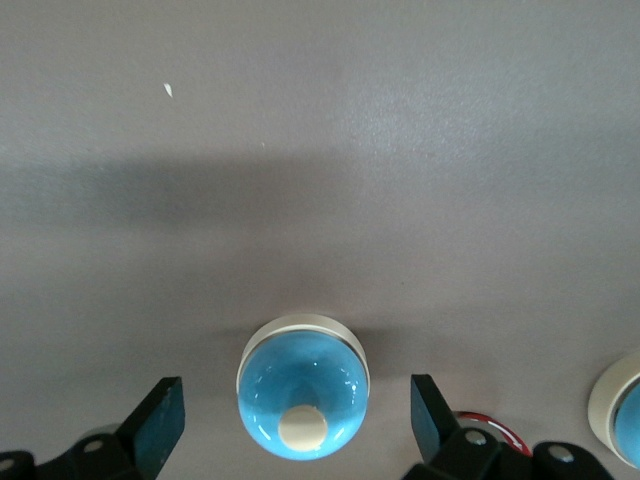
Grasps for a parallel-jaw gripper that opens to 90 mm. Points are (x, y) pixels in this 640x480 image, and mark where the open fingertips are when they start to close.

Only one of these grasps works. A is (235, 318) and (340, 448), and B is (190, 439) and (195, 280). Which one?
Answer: A

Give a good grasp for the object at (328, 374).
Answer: [[218, 375], [387, 376]]

